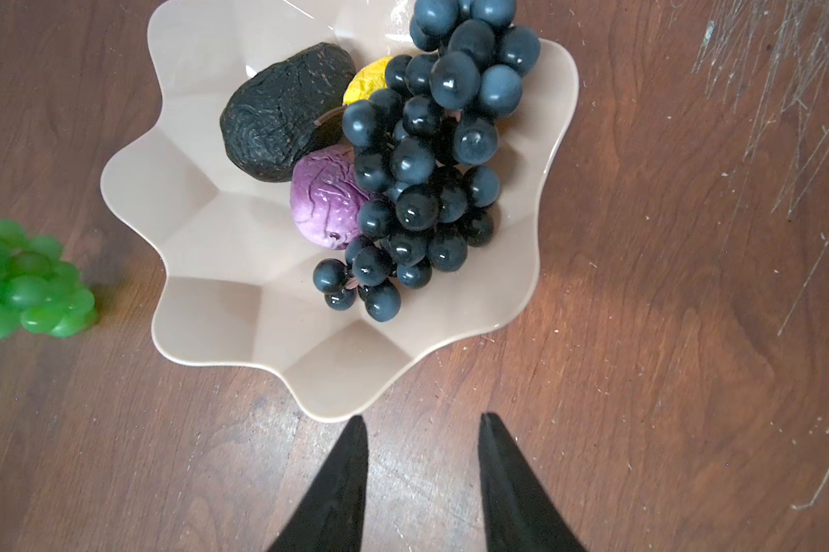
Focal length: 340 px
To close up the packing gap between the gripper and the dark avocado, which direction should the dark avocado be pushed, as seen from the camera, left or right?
right

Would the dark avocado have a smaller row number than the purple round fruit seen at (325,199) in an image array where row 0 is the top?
yes

